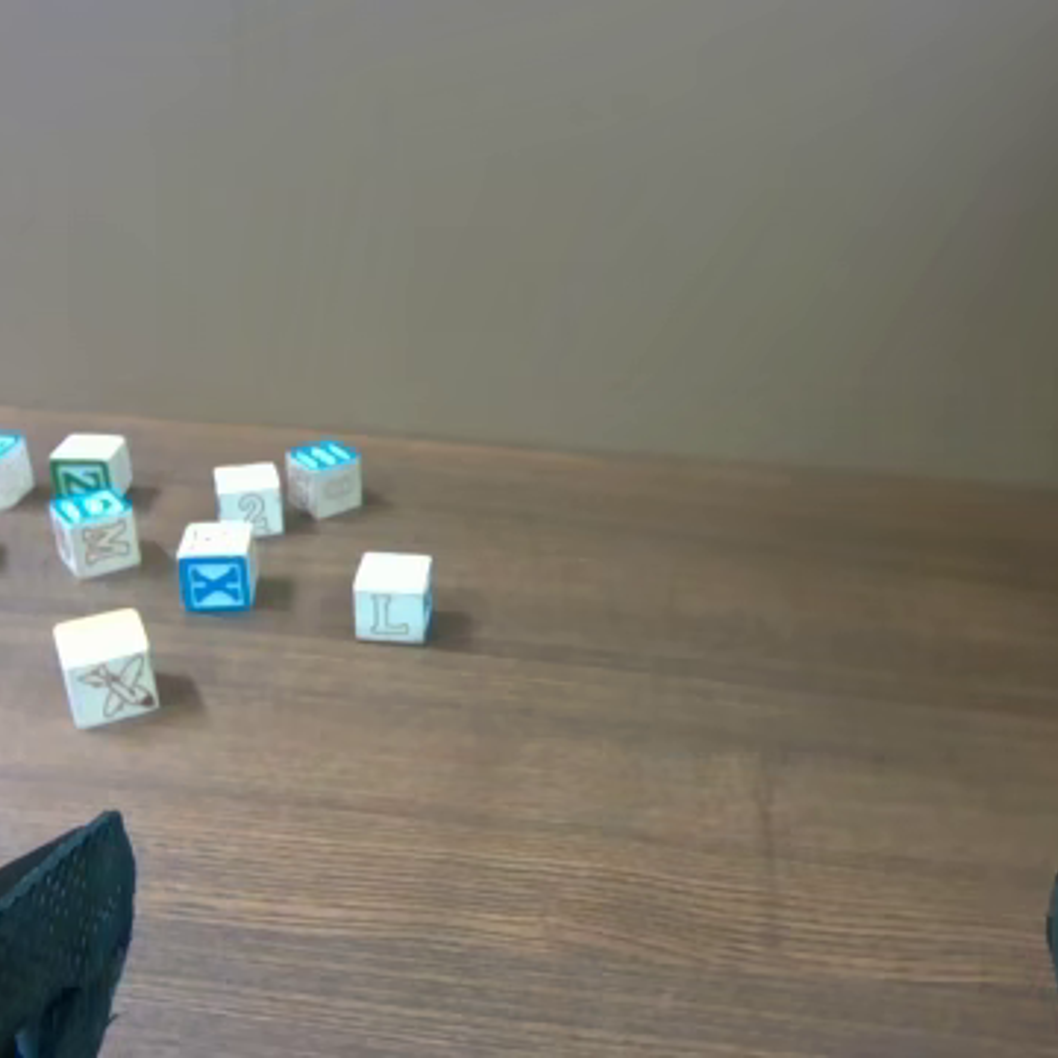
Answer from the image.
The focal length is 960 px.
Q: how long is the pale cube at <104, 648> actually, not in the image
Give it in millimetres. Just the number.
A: 41
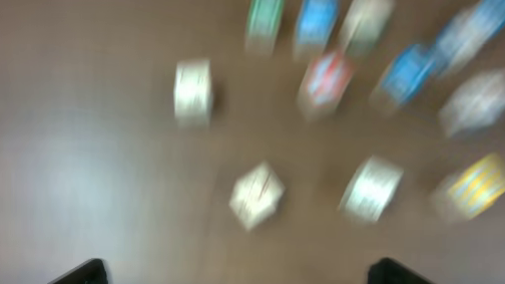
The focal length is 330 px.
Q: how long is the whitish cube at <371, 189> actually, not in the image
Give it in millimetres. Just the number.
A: 58
